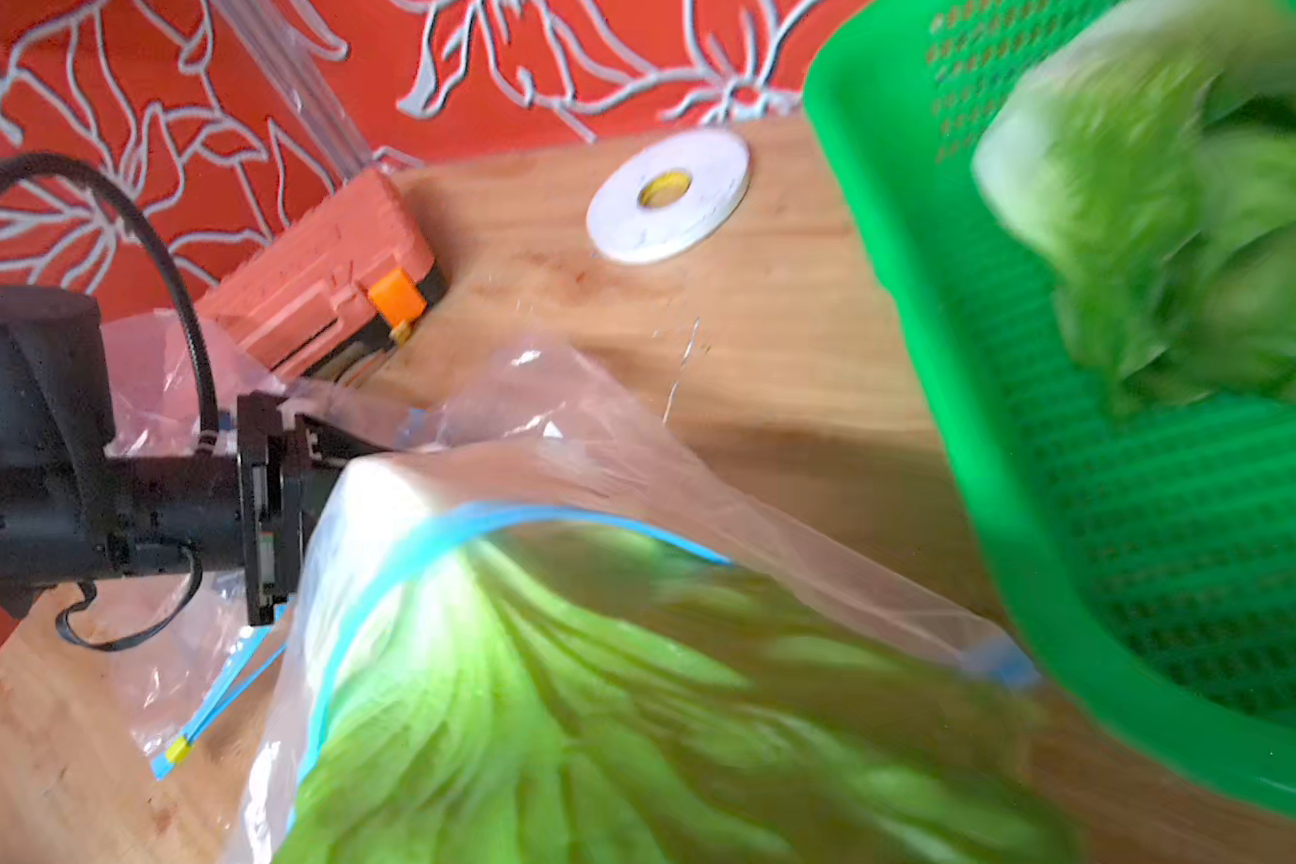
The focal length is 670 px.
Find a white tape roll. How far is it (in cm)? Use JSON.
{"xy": [668, 197], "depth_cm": 49.6}
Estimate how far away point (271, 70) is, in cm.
74.2
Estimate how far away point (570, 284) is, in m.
0.51
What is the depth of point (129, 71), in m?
0.65
